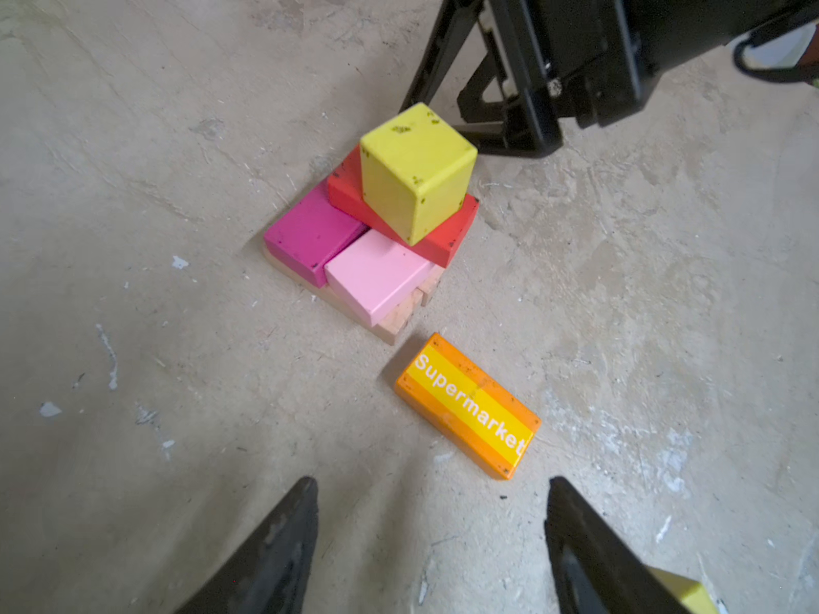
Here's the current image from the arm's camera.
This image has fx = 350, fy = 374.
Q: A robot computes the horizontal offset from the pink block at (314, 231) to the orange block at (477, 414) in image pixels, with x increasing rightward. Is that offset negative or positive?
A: Positive
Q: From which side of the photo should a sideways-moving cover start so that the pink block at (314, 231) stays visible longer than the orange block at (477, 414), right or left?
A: Right
